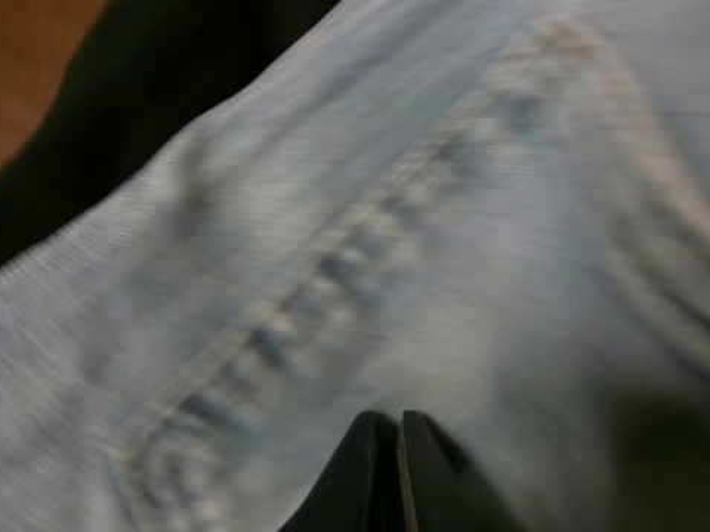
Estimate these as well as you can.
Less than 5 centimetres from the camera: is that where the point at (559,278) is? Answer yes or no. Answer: no
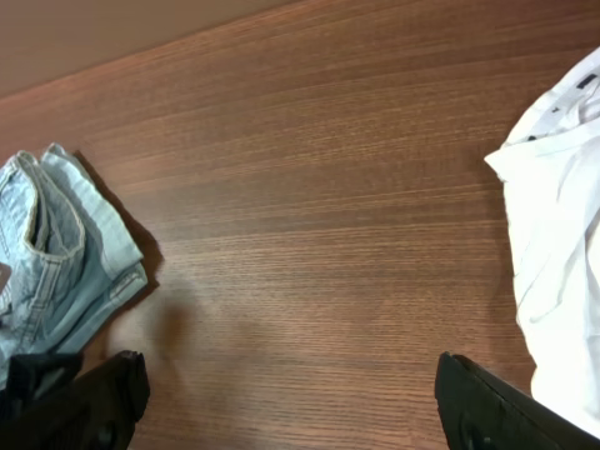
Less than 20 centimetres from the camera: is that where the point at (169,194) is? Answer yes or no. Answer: no
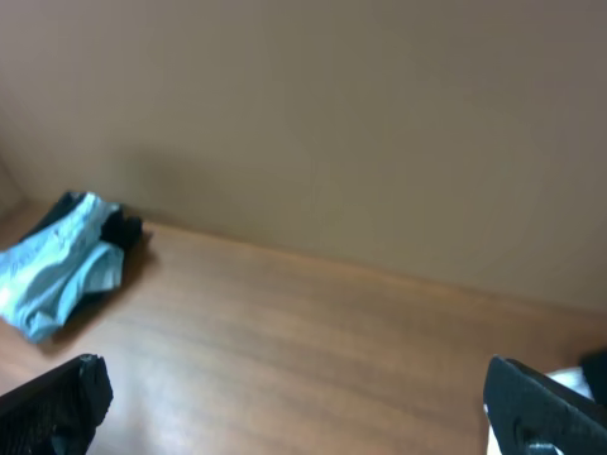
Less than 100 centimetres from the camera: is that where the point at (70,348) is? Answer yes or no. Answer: yes
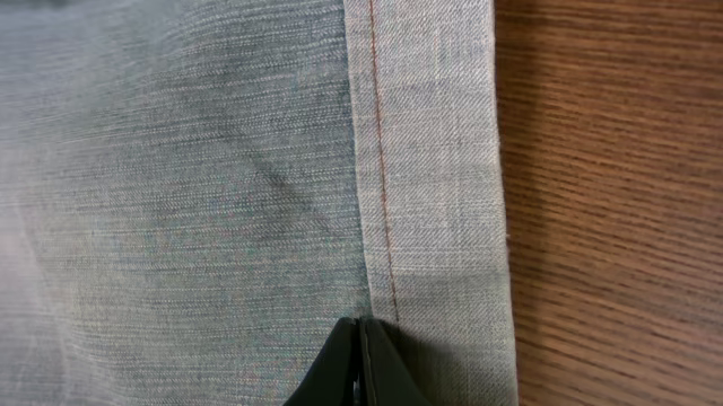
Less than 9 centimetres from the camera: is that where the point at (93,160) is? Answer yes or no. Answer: no
